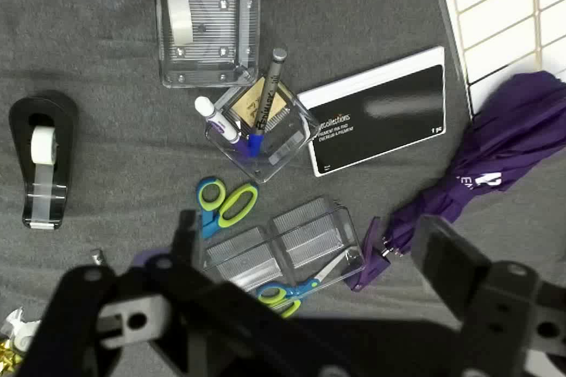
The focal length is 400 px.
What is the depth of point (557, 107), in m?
0.520
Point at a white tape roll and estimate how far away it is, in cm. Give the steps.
Pixel: (43, 144)
Endpoints: (43, 126), (43, 164)
Span in the image = 164 - 126 = 38 px
Real span ~ 4.2 cm
Distance = focal length * real span / span in the image = 400 * 4.2 / 38 = 44.2 cm
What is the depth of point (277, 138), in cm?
53.5
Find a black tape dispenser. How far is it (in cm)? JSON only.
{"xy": [43, 117], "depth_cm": 45.3}
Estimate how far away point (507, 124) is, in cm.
54.2
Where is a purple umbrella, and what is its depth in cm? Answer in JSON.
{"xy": [531, 120], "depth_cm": 52.7}
